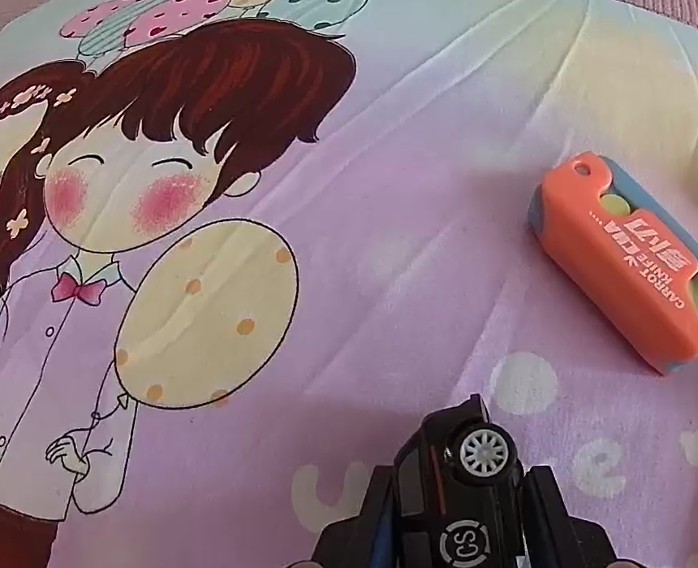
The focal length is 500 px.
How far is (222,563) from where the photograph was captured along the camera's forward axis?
0.113 meters

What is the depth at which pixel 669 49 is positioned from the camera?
204 millimetres

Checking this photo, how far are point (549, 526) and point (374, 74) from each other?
181 mm

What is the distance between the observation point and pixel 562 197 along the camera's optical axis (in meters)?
0.134

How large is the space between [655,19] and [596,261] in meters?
0.212

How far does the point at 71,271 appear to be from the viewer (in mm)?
171

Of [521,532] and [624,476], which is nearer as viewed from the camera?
[521,532]

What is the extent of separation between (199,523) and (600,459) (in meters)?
0.110

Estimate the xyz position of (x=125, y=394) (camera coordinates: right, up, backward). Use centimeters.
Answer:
(-7.2, -3.1, -14.3)

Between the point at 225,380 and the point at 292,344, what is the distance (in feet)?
0.074

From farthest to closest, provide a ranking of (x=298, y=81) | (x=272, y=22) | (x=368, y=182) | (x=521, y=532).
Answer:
(x=272, y=22) → (x=298, y=81) → (x=368, y=182) → (x=521, y=532)

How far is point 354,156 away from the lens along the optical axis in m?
0.173

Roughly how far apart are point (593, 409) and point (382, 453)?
6.0 centimetres

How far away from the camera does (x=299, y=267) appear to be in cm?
15.5

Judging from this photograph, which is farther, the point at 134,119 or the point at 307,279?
the point at 134,119

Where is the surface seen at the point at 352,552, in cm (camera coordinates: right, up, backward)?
(-0.1, -4.7, -8.0)

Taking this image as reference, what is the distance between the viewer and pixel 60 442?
5.38 inches

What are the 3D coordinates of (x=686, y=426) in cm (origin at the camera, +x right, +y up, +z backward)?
(9.6, -3.9, -11.5)

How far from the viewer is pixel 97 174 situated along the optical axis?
189 mm

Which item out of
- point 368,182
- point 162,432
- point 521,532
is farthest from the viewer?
point 368,182

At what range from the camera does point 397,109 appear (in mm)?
185

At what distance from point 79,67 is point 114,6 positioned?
84mm

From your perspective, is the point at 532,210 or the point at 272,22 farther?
the point at 272,22
